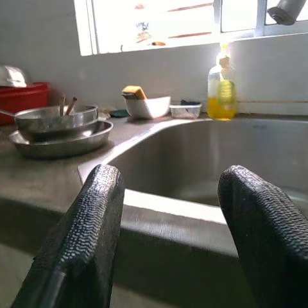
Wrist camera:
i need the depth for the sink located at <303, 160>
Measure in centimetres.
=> 59.2 centimetres
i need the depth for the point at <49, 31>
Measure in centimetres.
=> 88.2 centimetres
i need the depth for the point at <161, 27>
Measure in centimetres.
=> 99.1 centimetres
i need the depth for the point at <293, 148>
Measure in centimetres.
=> 59.9 centimetres
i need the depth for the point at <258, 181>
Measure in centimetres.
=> 8.3 centimetres
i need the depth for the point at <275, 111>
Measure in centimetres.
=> 65.4 centimetres
